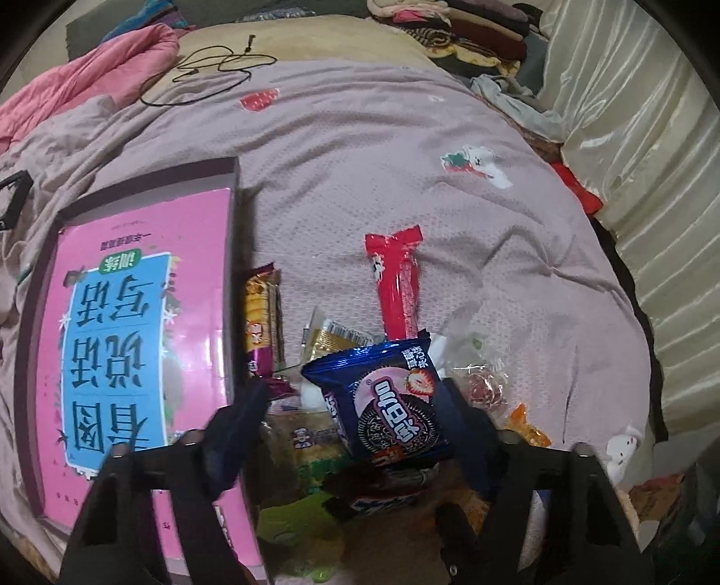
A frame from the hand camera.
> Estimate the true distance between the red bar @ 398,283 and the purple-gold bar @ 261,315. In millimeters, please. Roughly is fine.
83 mm
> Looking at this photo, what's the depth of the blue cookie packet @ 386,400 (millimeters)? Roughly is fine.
122 mm
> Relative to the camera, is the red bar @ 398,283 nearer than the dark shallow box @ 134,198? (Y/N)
Y
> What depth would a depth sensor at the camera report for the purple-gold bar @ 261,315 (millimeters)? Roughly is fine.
160 mm
